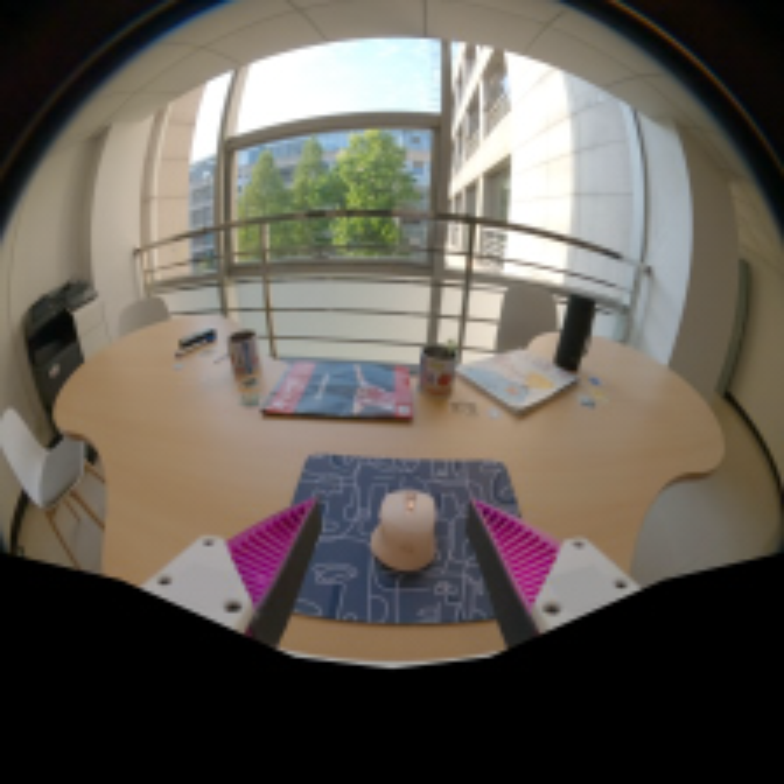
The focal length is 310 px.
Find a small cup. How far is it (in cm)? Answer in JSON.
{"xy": [435, 362], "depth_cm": 58.0}
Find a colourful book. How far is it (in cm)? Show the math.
Pixel: (348, 390)
Edge pixels: (278, 387), (411, 392)
Apparent span = sqrt((411 - 278)**2 + (392 - 387)**2) = 133 px
True span ~ 27.8 cm
Depth = focal length * true span / apparent span = 310 * 27.8 / 133 = 64.8 cm
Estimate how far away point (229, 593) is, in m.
0.065
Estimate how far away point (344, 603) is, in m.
0.260
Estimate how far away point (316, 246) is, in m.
1.804
